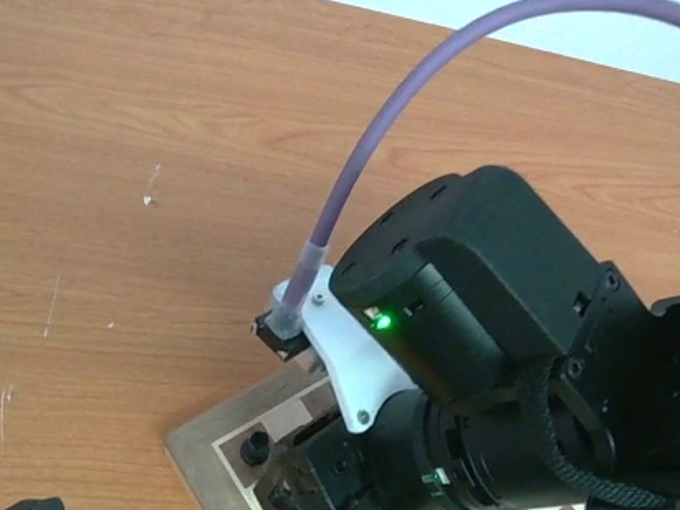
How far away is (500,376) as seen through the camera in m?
0.193

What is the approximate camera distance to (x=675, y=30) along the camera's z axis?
69.8 cm

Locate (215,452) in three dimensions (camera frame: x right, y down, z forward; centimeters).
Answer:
(-7.4, 11.8, 38.0)

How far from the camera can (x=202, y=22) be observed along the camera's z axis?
24.25 inches

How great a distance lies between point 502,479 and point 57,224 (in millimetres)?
371

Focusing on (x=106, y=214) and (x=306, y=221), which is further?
(x=306, y=221)

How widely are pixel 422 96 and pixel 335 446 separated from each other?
44.2 centimetres

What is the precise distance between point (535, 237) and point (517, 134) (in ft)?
1.585

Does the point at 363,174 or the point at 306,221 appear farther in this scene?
the point at 363,174

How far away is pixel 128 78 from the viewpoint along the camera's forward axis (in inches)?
21.96

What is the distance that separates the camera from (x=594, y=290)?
0.190 meters

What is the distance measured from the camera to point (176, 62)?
58.1 cm

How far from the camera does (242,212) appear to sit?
511 millimetres

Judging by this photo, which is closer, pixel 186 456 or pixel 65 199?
pixel 186 456

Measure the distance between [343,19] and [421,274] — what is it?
0.543m

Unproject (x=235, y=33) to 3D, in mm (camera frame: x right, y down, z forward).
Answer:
(-96, -203, 619)

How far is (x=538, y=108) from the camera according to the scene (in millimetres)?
668

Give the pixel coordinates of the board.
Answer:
[214,461]
